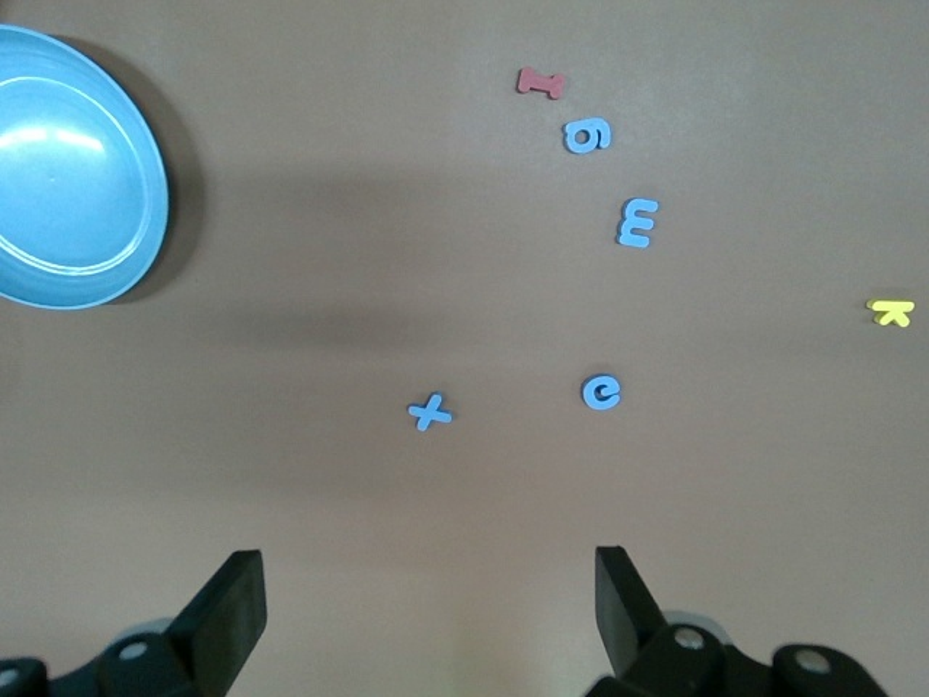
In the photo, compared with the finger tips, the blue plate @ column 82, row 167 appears higher.
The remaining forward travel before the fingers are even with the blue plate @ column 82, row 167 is 290mm.
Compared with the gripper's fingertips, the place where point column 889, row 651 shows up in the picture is lower.
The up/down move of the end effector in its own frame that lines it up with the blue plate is 169mm up.
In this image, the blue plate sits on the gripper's left.
